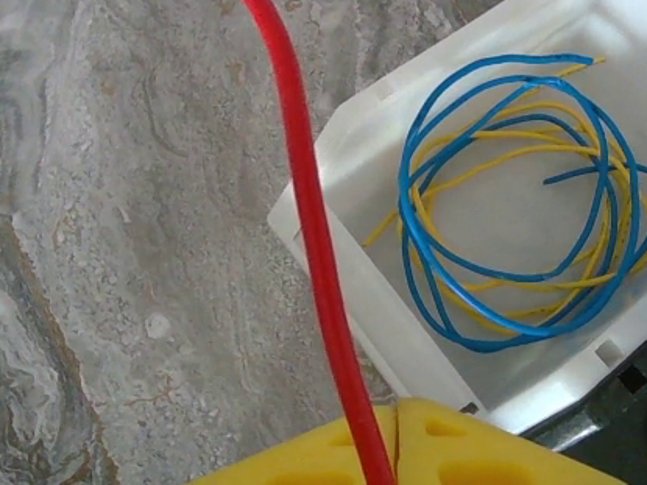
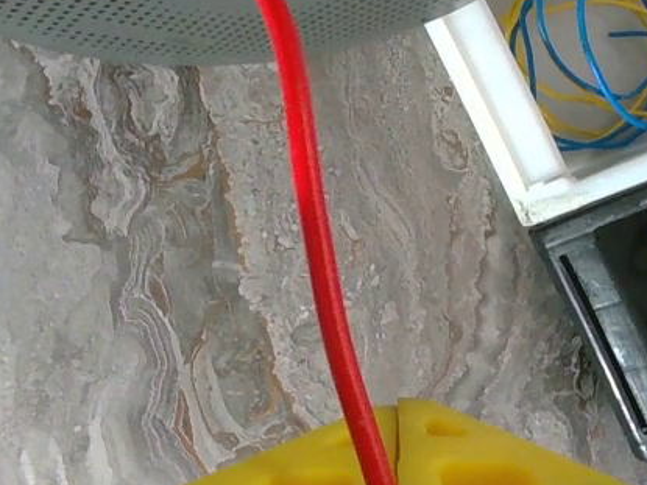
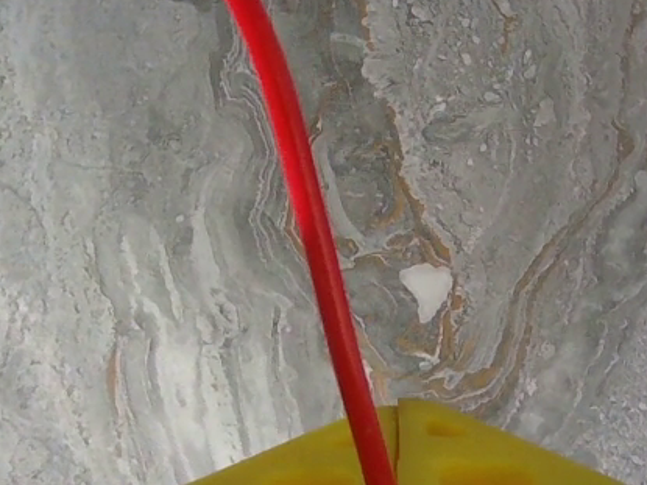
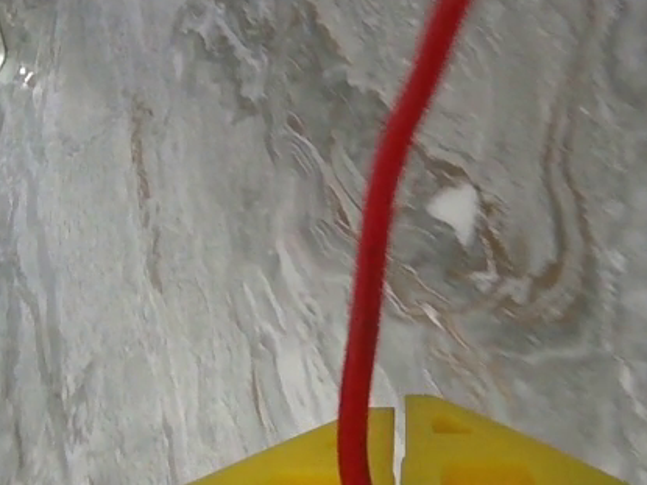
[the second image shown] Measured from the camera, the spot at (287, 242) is twenty-seven centimetres away.
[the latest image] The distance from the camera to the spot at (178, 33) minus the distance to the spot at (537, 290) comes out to sixteen centimetres.
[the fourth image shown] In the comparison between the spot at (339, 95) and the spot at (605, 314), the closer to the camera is the spot at (605, 314).
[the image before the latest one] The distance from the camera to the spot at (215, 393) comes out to twenty-two centimetres.
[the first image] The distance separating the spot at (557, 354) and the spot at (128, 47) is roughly twenty-five centimetres.
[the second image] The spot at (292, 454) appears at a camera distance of eight centimetres.
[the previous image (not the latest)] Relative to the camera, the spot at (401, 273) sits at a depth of twenty-two centimetres.
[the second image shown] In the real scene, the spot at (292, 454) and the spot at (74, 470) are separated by twenty centimetres, point to point.
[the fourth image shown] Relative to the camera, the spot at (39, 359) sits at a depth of thirty-seven centimetres.
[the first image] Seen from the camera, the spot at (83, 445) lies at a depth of twenty-six centimetres.
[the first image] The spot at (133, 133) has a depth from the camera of thirty centimetres.
